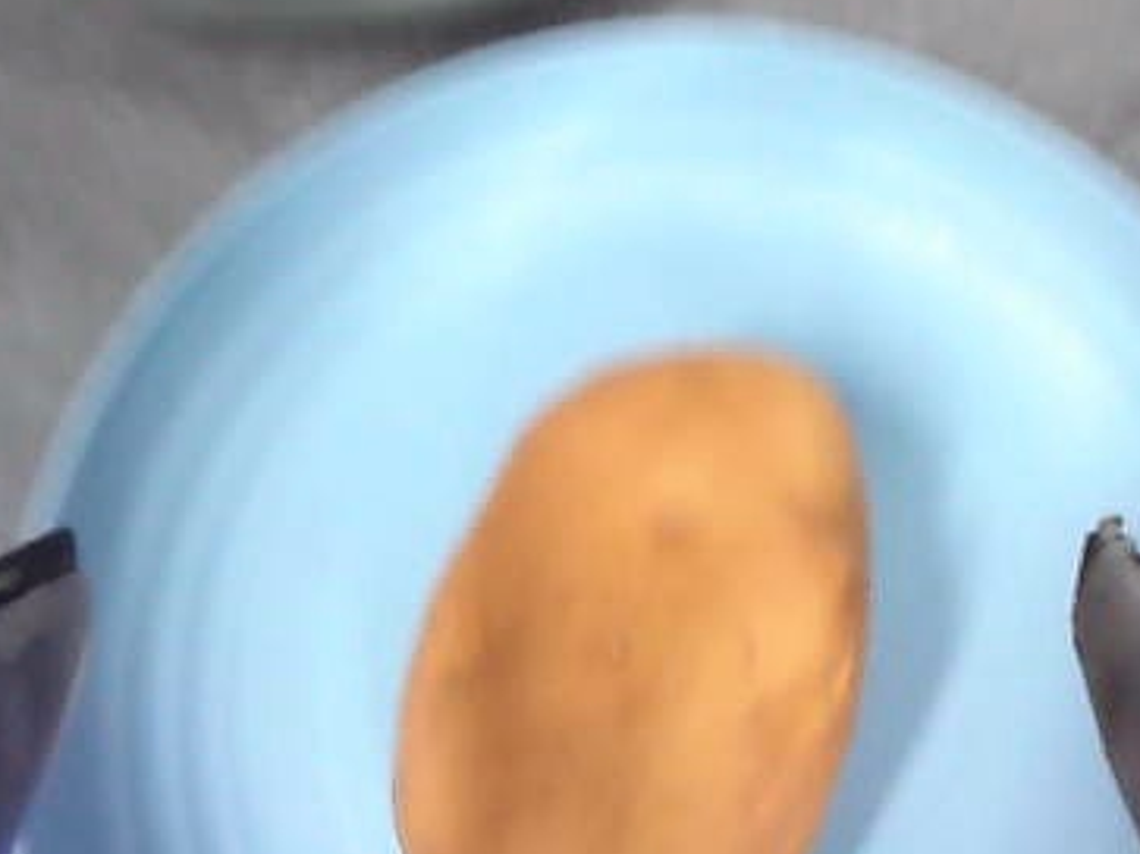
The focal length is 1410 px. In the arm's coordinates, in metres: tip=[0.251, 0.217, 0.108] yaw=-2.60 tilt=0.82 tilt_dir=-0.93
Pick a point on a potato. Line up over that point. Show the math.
Potato: at (642, 660)
Where the gripper would land: (614, 656)
Error right in the image ≈ 0.003 m
Error up in the image ≈ -0.001 m
Image right, in the arm's axes = (cos(yaw), sin(yaw)) = (cos(-2.60), sin(-2.60)) = (-0.857, -0.516)
Image up, in the arm's axes = (-sin(yaw), cos(yaw)) = (0.516, -0.857)
Move = error right · image right + error up · image up = 0.003 · (-0.857, -0.516) + (-0.001) · (0.516, -0.857) = (-0.003, -0.001) m
Target = tip + move = (0.251, 0.217) + (-0.003, -0.001) = (0.248, 0.216) m
Length of the move = √((-0.003)² + (-0.001)²) = 0.003 m
Lined up before the move (within 0.02 m)? 0.003 < 0.02, so yes
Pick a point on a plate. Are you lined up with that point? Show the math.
Plate: at (1034, 271)
Where the gripper would land: (614, 656)
Error right in the image ≈ 0.067 m
Error up in the image ≈ 0.073 m
Image right, in the arm's axes = (cos(yaw), sin(yaw)) = (cos(-2.60), sin(-2.60)) = (-0.857, -0.516)
Image up, in the arm's axes = (-sin(yaw), cos(yaw)) = (0.516, -0.857)
Move = error right · image right + error up · image up = 0.067 · (-0.857, -0.516) + 0.073 · (0.516, -0.857) = (-0.020, -0.097) m
Target = tip + move = (0.251, 0.217) + (-0.020, -0.097) = (0.231, 0.120) m
Length of the move = √((-0.020)² + (-0.097)²) = 0.099 m
Lined up (within 0.02 m)? 0.099 ≥ 0.02, so no
